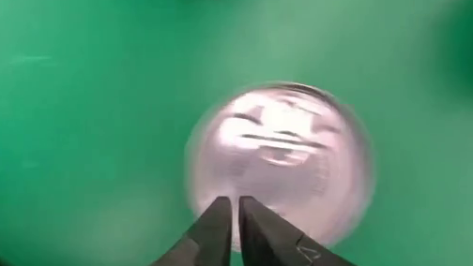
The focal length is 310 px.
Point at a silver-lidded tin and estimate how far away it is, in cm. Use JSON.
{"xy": [278, 147], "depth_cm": 13.7}
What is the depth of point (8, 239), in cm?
17.7
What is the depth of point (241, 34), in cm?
16.6
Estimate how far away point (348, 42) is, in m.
0.17
